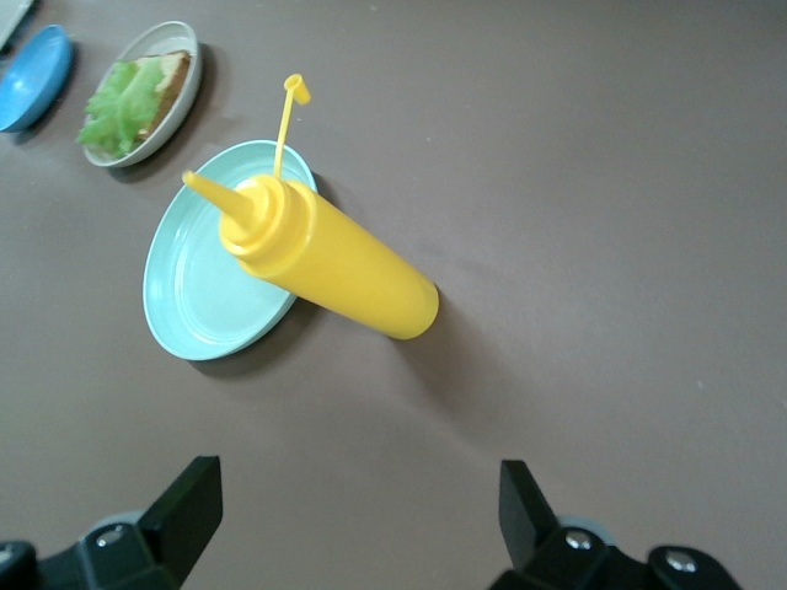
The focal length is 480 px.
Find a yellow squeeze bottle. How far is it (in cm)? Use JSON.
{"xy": [285, 234], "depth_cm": 19.3}
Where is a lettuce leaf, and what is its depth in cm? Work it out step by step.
Pixel: (124, 105)
Edges: (96, 145), (157, 57)
Apparent size = √((157 - 96)² + (145 - 57)²) = 107 px
Actual size ≈ 12.6 cm
Depth = focal length · actual size / apparent size = 480 · 12.6 / 107 = 56.5 cm
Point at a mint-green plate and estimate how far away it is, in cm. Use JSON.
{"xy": [205, 307], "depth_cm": 41.1}
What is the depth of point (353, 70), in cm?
42.5
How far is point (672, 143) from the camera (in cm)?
27.3
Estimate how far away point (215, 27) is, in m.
0.567
